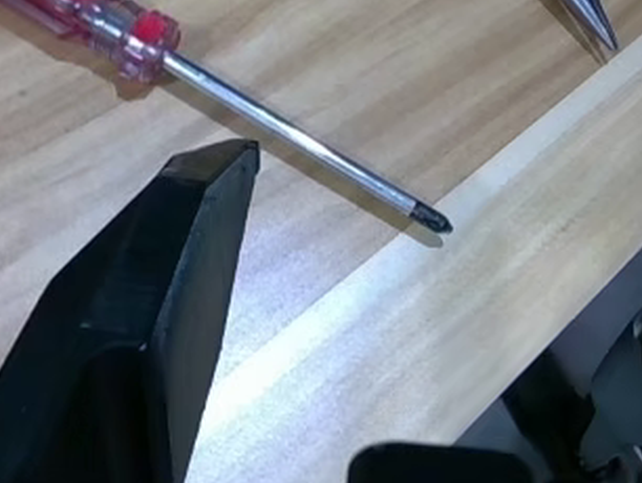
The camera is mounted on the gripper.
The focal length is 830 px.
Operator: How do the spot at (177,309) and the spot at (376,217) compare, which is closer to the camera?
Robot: It's the spot at (177,309).
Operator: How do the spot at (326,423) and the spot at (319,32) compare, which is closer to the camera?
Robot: It's the spot at (326,423).
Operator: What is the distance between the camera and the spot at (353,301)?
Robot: Looks like 9.0 inches.
